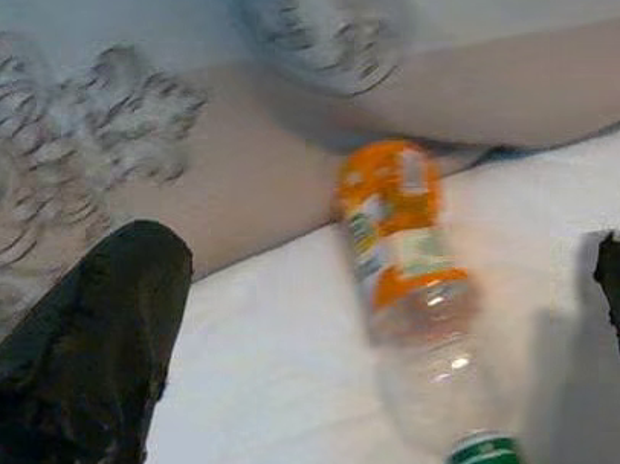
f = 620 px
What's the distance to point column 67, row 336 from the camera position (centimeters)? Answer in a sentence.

The range from the camera to point column 67, row 336 is 6.9 cm.

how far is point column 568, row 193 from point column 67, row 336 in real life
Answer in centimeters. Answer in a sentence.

Measured point to point, point column 67, row 336 and point column 568, row 193 are 35.9 cm apart.

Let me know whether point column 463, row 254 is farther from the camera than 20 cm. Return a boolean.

True

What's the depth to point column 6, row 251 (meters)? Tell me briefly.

The depth of point column 6, row 251 is 0.276 m.

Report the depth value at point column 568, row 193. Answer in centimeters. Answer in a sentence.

From where the picture was taken, point column 568, row 193 is about 37.3 cm away.

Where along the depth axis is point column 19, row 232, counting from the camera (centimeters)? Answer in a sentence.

The camera sees point column 19, row 232 at a depth of 27.7 cm.

